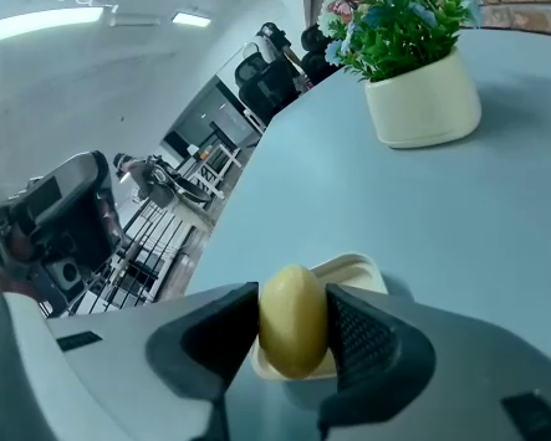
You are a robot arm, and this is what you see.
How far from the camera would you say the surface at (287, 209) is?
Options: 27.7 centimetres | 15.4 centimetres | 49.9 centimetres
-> 27.7 centimetres
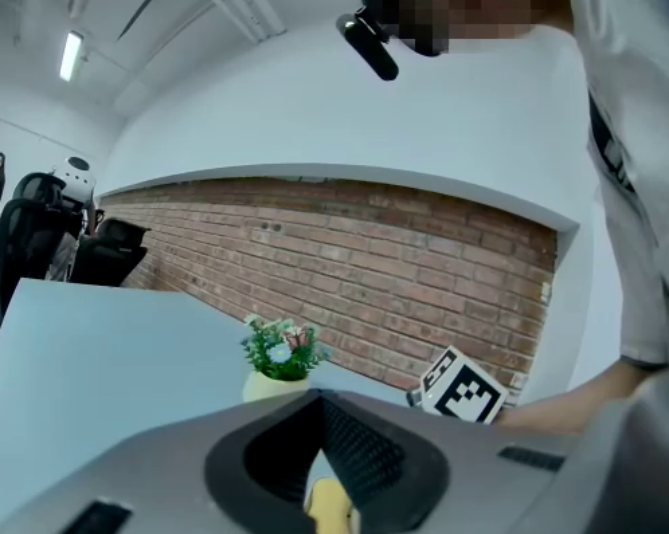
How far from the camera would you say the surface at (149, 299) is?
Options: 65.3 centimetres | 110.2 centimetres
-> 65.3 centimetres
